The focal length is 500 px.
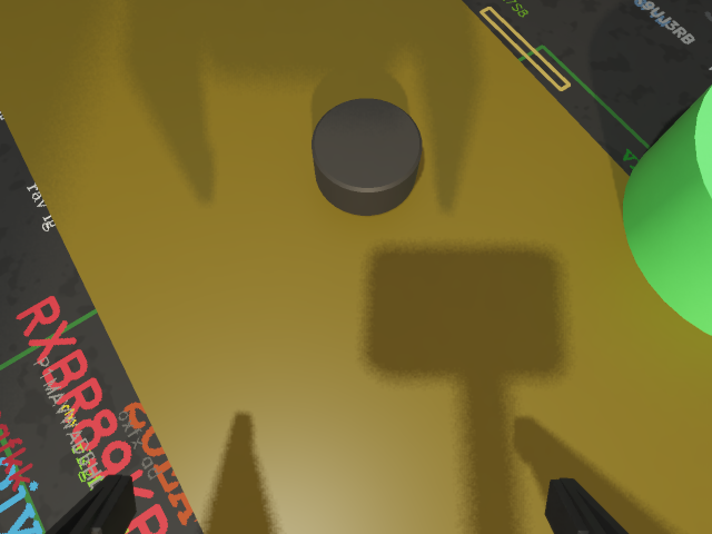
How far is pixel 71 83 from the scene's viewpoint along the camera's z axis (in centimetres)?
23.4

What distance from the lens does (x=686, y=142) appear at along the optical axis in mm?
173

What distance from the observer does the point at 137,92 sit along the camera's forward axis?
232 millimetres

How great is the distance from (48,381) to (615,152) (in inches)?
9.81

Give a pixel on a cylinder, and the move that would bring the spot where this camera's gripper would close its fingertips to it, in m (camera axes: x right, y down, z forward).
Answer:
[366,156], offset (0.007, -0.092, 0.086)

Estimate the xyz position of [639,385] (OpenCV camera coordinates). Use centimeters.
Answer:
(10.5, 4.4, 18.7)

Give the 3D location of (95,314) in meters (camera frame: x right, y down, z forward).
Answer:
(-0.101, 0.018, 0.195)

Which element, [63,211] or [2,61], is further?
[2,61]

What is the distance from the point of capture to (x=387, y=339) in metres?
0.192

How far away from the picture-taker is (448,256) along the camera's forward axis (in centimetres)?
20.5

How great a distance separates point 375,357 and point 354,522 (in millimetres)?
56

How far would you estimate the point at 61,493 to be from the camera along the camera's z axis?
0.568 ft

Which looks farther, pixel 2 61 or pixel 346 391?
pixel 2 61

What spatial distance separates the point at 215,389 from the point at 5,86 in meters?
0.176

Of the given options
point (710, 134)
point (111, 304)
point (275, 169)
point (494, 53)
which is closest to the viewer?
point (710, 134)

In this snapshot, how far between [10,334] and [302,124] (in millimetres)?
144

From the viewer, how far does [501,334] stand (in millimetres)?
193

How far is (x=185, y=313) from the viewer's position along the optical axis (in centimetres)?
19.5
